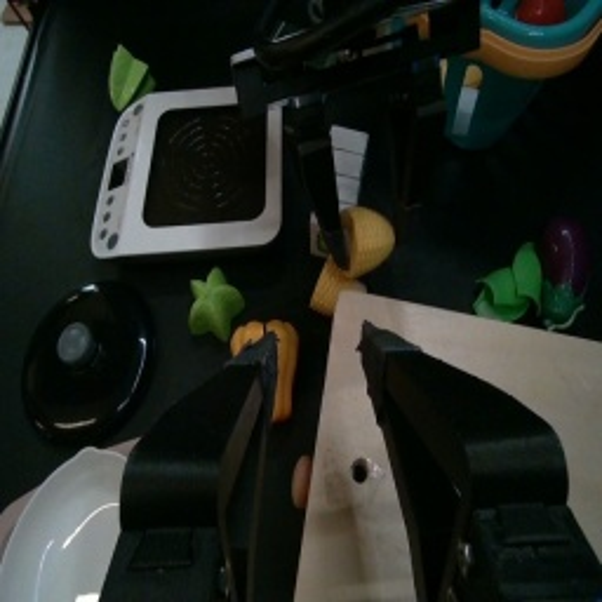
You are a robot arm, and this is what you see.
Query: How much is the distance from pixel (x=483, y=99) to pixel (x=407, y=31)? [inches]
Result: 6.9 inches.
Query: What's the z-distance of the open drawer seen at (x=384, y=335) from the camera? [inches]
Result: Not in view.
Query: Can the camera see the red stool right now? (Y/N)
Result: N.
